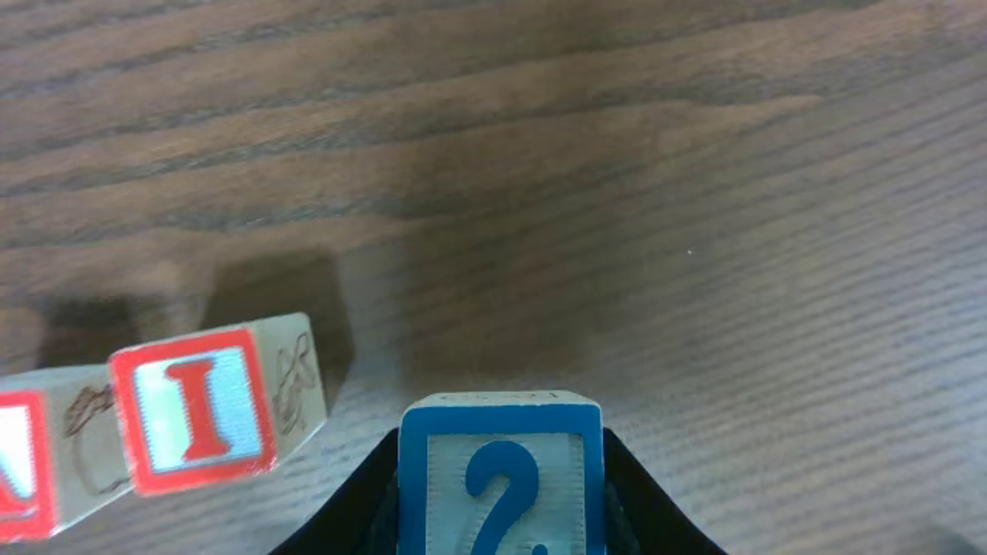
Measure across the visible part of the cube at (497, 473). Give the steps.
Physical span ≈ 3.0 cm
Edges: (398, 473), (602, 473)
Apparent span = 602 - 398 = 204 px
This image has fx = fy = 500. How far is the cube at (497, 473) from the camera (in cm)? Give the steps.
Distance from the camera = focal length · physical span / apparent span = 500 · 3.0 / 204 = 7.4 cm
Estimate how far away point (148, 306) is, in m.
0.128
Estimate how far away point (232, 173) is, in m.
0.128
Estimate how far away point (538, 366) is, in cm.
13.0
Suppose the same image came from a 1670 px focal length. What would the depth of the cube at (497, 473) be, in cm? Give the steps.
Distance from the camera = focal length · physical span / apparent span = 1670 · 3.0 / 204 = 24.6 cm
